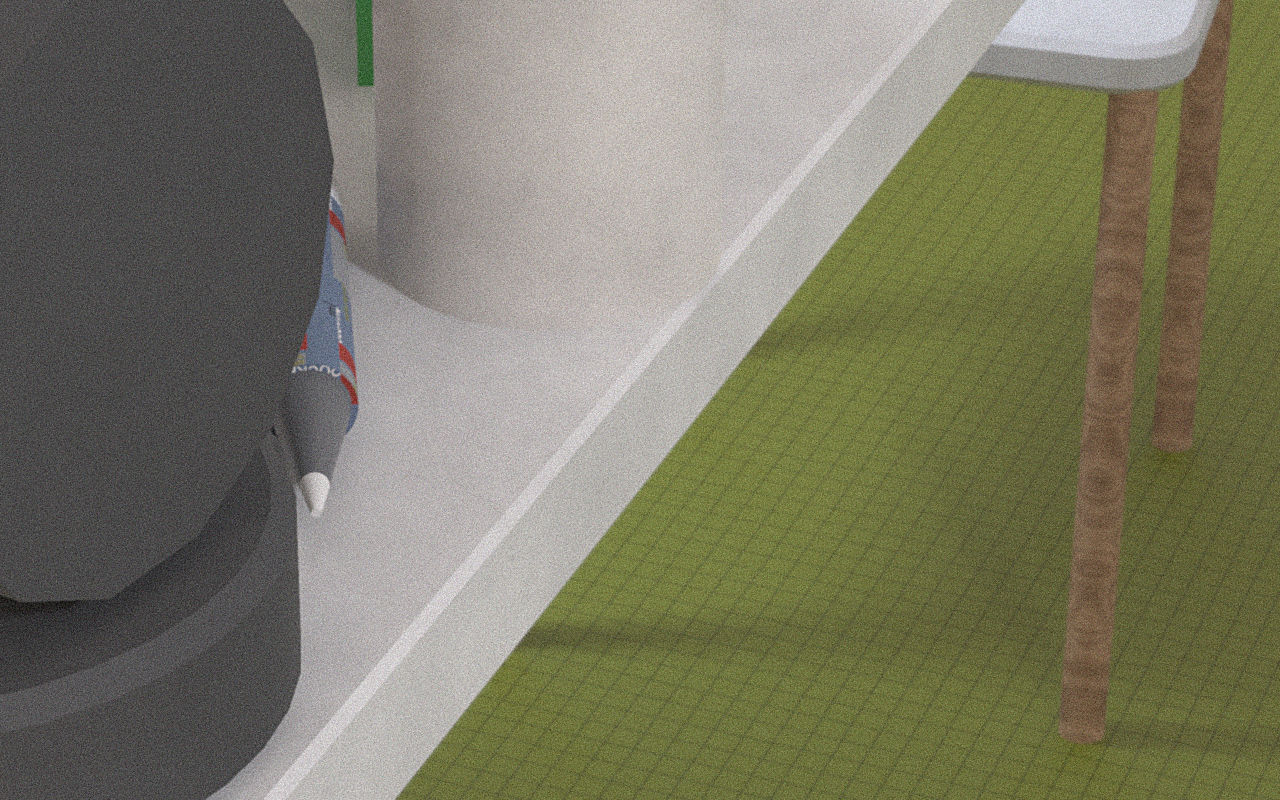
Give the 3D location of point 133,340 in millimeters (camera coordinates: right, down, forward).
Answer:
(-76, -9, 565)

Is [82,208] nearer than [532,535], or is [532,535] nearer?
[82,208]

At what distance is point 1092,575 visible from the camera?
2.246 meters

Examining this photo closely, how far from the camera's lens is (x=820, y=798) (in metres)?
2.248

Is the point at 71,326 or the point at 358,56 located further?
the point at 358,56

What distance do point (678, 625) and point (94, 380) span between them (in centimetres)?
186.7

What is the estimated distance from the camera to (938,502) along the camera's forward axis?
2.560 metres

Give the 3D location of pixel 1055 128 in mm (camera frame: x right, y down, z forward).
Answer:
(341, -223, 3104)

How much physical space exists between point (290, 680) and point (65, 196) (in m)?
0.110

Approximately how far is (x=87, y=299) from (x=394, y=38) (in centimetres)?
19.3

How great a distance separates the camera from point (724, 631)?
2411 mm

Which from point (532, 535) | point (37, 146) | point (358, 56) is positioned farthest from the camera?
point (358, 56)

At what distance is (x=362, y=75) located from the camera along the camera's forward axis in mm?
848

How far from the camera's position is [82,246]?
54.7 centimetres

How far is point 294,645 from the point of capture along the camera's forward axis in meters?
0.619

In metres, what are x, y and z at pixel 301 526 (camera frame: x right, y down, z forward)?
(-0.061, 0.023, 0.677)

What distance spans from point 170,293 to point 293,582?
65 mm

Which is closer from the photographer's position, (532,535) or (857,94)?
(532,535)

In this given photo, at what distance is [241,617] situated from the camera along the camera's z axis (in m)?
0.591

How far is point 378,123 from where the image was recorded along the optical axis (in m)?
0.752

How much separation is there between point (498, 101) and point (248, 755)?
0.556 ft

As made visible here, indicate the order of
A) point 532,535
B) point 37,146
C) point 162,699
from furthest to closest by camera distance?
1. point 532,535
2. point 162,699
3. point 37,146
